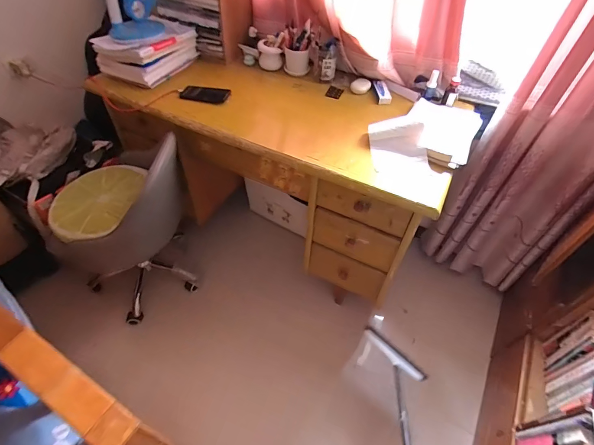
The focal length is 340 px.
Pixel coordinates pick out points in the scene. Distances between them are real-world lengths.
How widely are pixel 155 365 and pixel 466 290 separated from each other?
1474mm

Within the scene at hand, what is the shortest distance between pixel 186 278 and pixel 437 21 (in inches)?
55.10

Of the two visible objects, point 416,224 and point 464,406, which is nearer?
point 416,224

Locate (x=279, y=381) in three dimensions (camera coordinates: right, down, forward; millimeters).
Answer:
(-80, 733, 1550)

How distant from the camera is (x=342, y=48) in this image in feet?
4.042

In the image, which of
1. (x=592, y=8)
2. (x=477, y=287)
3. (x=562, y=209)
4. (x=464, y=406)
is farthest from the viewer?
(x=477, y=287)

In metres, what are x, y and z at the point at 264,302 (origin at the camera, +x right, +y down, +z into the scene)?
(-0.163, 0.402, 1.695)

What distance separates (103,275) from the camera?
1.447 meters

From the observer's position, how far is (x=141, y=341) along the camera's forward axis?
1470 mm

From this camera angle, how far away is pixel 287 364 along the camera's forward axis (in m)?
1.584

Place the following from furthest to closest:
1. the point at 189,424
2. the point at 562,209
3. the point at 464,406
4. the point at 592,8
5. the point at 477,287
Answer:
the point at 477,287
the point at 189,424
the point at 464,406
the point at 562,209
the point at 592,8

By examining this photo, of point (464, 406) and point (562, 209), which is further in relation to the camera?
point (464, 406)

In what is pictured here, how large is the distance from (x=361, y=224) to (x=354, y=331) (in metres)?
0.653

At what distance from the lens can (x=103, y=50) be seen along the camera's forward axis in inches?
46.55

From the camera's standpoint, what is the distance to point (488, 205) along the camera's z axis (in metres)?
1.344

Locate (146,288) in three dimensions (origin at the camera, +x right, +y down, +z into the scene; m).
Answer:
(-0.665, 0.292, 1.487)

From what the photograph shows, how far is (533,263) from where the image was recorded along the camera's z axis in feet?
4.531

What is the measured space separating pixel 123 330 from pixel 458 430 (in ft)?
4.642

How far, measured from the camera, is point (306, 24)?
47.85 inches

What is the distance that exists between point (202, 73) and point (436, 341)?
4.910ft

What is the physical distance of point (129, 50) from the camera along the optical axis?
1120 mm

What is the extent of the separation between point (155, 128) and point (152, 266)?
0.602m
